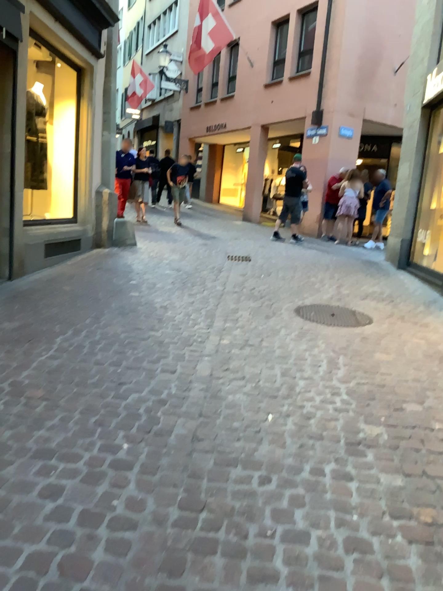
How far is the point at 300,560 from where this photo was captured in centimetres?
164

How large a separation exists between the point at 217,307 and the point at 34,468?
2.79 metres

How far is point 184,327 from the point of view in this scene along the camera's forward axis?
3.96 metres

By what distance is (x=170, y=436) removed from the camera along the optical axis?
2.34 metres

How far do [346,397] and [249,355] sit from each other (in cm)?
82

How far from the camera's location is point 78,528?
1683 millimetres

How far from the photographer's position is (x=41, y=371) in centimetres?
289

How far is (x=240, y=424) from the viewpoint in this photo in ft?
8.20

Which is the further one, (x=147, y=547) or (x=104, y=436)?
(x=104, y=436)

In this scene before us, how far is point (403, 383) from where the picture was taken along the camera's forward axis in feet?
10.4

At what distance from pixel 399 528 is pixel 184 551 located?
31.9 inches

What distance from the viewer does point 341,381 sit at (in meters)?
3.14

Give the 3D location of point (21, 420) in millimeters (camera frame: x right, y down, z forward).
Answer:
(-950, 623, 2326)

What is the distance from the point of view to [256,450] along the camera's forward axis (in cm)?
227

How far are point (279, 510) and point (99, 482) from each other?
0.71 meters

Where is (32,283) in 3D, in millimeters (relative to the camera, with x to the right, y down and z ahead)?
(-1838, -49, 4773)

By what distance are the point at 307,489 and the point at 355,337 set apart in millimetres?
2260

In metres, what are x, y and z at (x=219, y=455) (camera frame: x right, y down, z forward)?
(-0.01, 0.75, 2.21)

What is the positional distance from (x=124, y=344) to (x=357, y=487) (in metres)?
1.95
